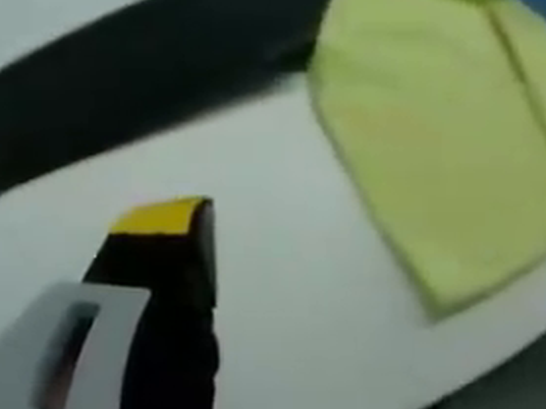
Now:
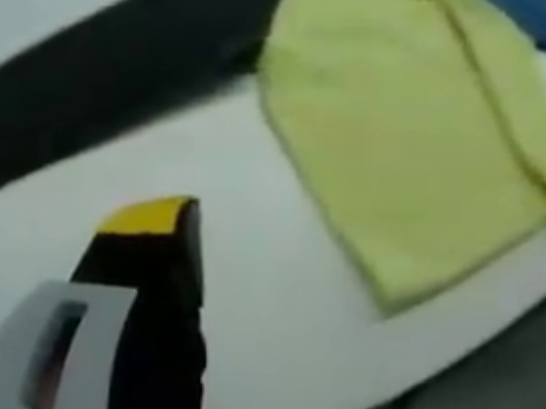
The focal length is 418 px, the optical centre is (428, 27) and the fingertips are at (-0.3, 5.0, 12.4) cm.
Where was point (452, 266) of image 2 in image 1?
[498, 272]
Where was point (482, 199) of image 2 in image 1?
[526, 206]
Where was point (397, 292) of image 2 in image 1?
[446, 296]
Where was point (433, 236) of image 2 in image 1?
[479, 241]
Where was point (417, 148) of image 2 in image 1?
[466, 153]
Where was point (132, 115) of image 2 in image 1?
[175, 110]
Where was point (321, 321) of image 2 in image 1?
[367, 324]
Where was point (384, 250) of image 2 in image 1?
[432, 253]
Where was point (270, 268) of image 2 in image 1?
[315, 269]
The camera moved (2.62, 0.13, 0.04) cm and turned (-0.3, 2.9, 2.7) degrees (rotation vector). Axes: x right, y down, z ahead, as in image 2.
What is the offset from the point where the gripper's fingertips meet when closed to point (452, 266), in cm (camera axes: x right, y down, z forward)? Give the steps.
Same point in image 1: (498, 272)
Lens distortion: too large to triangulate
Depth ≈ 25.1 cm
Right of the camera ≈ 1.7 cm
Down from the camera ≈ 16.3 cm
Offset = (right, down, depth) − fingertips = (1.7, 16.3, 25.1) − (-0.3, 5.0, 12.4) = (2.0, 11.3, 12.7) cm
Would the fingertips close on that exact spot? no
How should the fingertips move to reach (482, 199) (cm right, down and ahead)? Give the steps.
Same point in image 1: (526, 206)
Lens distortion: too large to triangulate
Depth ≈ 30.3 cm
Right of the camera ≈ 4.2 cm
Down from the camera ≈ 13.3 cm
Offset = (right, down, depth) − fingertips = (4.2, 13.3, 30.3) − (-0.3, 5.0, 12.4) = (4.5, 8.3, 17.9) cm
Would the fingertips close on that exact spot? no
